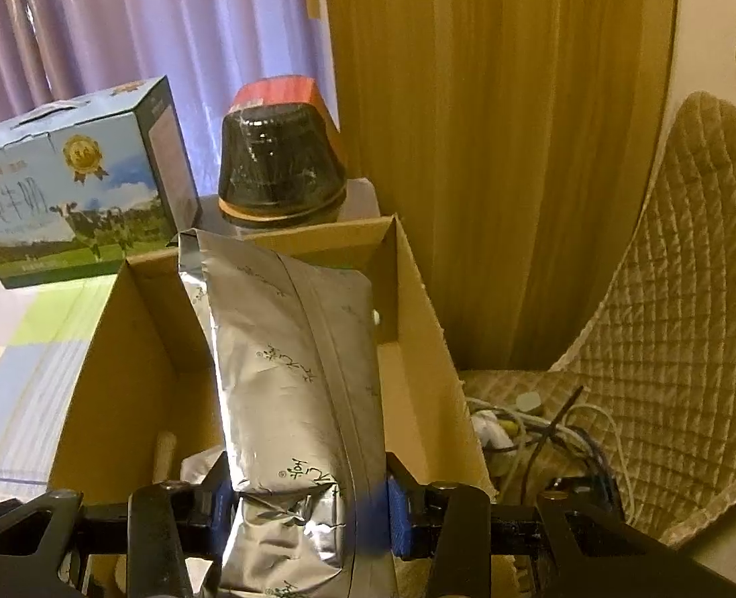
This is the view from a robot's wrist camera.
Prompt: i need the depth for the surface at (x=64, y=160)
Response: approximately 17.6 inches

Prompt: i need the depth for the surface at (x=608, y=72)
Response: approximately 23.4 inches

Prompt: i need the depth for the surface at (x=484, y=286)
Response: approximately 33.0 inches

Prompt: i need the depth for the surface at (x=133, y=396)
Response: approximately 13.0 inches

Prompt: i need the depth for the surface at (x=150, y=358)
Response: approximately 14.7 inches

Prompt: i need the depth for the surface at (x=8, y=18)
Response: approximately 38.7 inches

